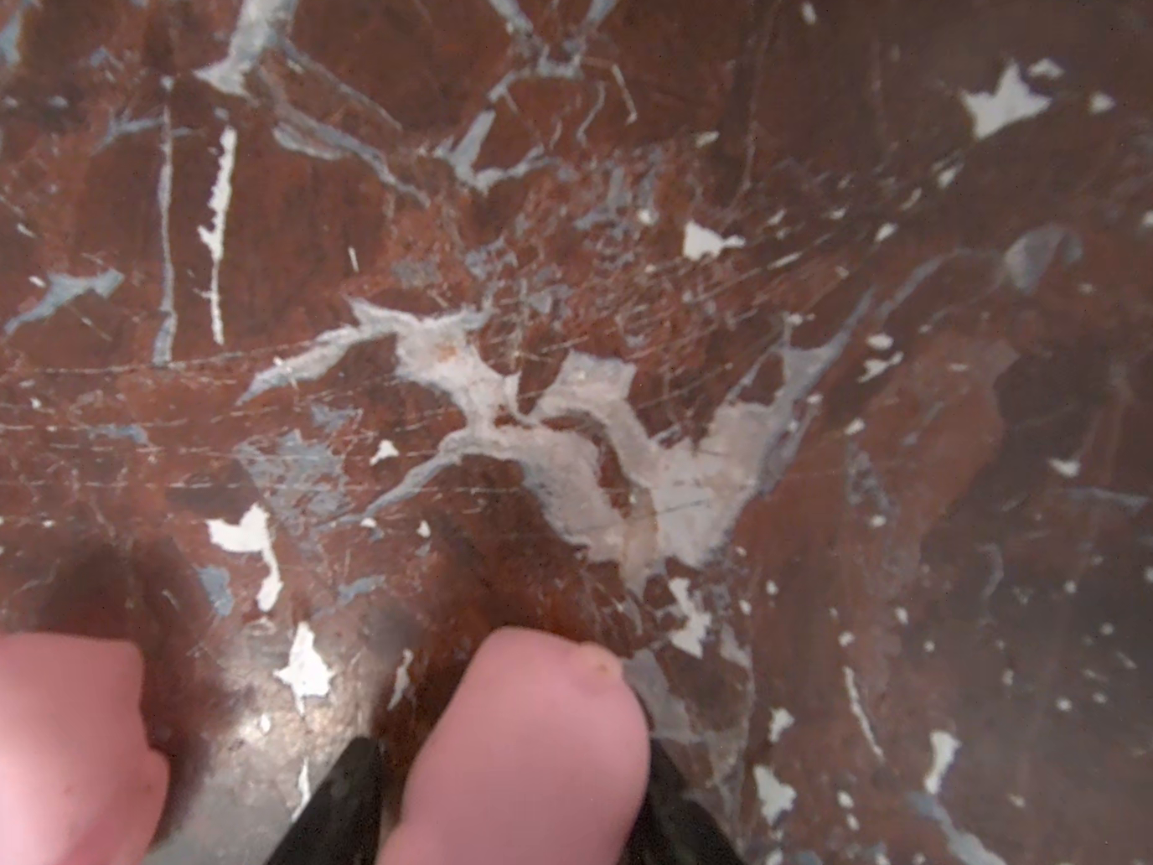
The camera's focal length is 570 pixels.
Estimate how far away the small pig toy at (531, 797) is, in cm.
8.1
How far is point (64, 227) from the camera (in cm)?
9.6
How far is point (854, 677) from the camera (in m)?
0.095
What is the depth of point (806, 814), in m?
0.097
